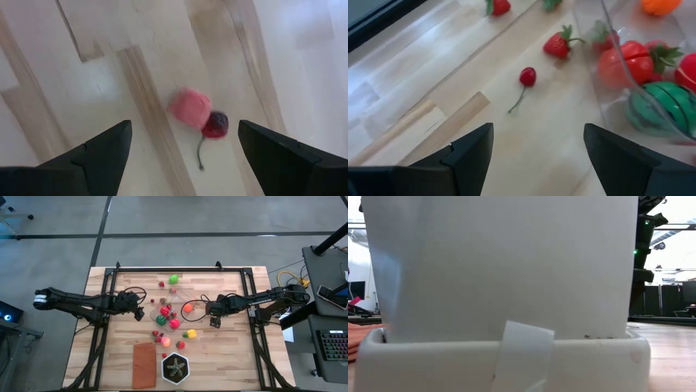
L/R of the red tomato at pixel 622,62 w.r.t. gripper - right
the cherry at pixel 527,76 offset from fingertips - left: 0.5 centimetres, up: 0.8 centimetres, forward: 11.9 centimetres
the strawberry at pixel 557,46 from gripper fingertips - 14.8 centimetres
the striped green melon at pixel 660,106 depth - 16.1 centimetres
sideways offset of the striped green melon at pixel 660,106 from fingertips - right: 11.6 centimetres
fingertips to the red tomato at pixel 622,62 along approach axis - 8.9 centimetres
